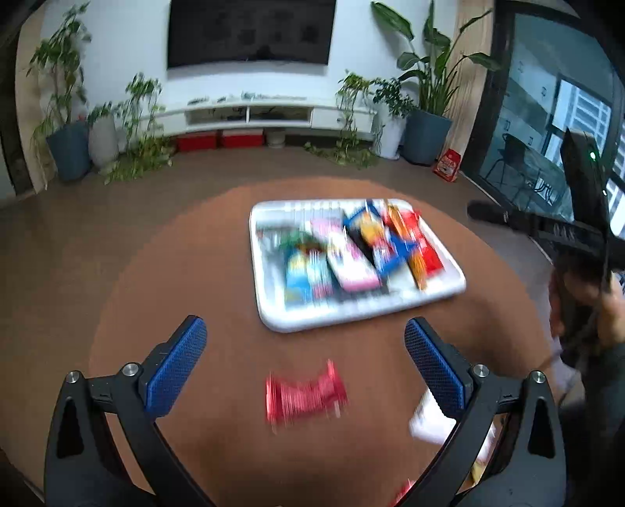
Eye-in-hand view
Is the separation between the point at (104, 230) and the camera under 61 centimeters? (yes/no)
No.
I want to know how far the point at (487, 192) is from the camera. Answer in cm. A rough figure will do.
236 centimeters.
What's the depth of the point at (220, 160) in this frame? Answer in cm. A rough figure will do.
178 centimeters.
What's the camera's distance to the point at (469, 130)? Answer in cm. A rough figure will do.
215 centimeters.
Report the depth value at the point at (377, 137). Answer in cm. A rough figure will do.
221 centimeters.
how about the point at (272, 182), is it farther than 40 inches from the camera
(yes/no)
No.
